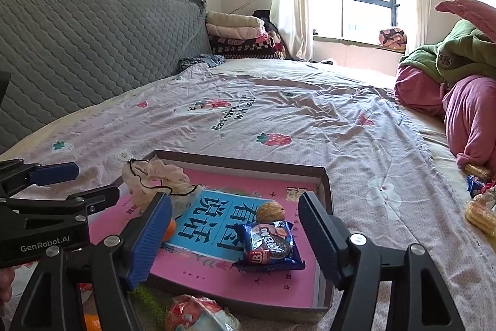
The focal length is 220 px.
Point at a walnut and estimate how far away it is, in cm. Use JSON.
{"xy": [270, 212], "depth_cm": 24.6}
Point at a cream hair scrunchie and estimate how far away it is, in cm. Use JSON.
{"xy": [152, 179], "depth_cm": 27.8}
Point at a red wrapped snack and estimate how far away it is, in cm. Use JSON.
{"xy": [203, 326], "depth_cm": 11.1}
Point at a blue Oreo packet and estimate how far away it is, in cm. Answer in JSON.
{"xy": [270, 246], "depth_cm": 19.7}
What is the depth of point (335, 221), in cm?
8.6
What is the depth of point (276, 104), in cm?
68.7
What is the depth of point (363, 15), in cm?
264.3
